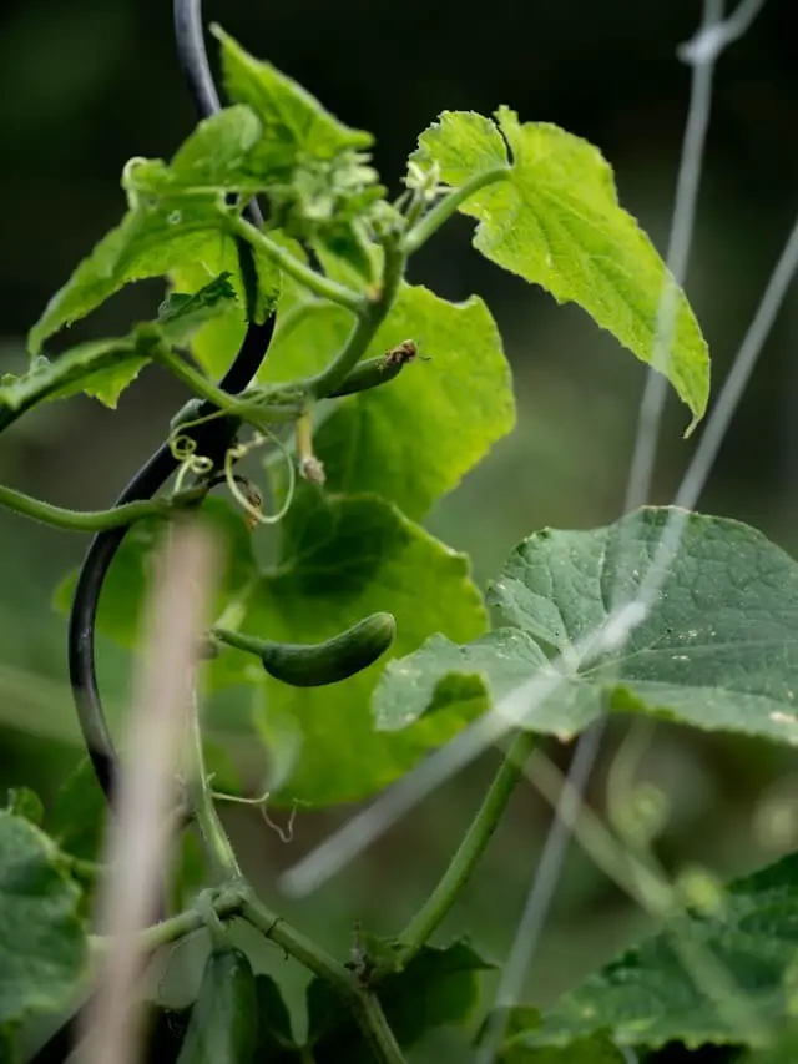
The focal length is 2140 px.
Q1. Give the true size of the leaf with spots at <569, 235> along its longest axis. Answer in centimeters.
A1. Approx. 9.8 cm.

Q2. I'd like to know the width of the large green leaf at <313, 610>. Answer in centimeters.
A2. Approx. 11.8 cm.

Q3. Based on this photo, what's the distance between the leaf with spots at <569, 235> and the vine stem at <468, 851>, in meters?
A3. Approx. 0.159 m.

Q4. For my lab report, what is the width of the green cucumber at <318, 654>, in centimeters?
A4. Approx. 1.1 cm.

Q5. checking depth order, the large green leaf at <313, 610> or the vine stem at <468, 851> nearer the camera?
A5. The vine stem.

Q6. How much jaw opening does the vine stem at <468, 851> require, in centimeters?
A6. Approx. 0.5 cm.

